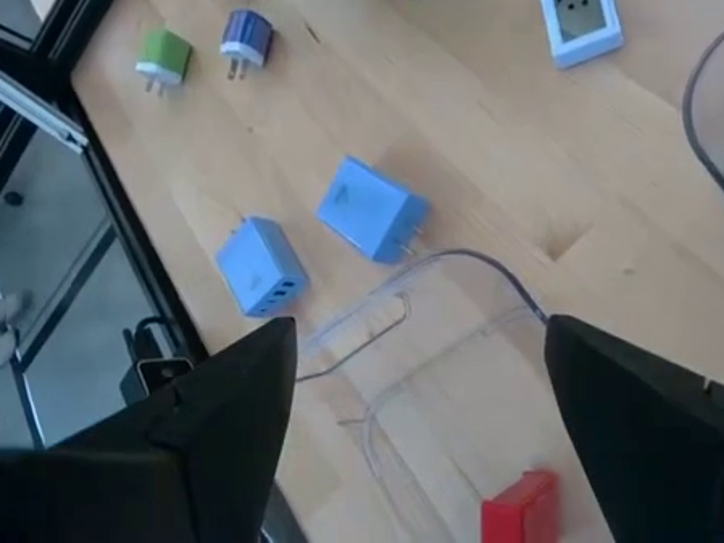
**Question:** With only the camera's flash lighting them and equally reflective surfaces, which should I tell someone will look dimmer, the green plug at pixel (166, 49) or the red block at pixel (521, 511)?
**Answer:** the green plug

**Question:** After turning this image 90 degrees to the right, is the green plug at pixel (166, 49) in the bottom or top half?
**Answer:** top

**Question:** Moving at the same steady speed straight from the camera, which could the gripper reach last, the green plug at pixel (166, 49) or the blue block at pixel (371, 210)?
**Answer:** the green plug

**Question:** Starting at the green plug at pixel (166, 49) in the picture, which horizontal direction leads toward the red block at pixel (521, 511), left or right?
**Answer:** right

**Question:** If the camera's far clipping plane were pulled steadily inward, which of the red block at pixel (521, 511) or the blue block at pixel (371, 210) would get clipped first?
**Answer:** the blue block

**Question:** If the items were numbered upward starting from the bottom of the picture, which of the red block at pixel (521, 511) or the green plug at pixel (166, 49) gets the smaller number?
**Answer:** the red block

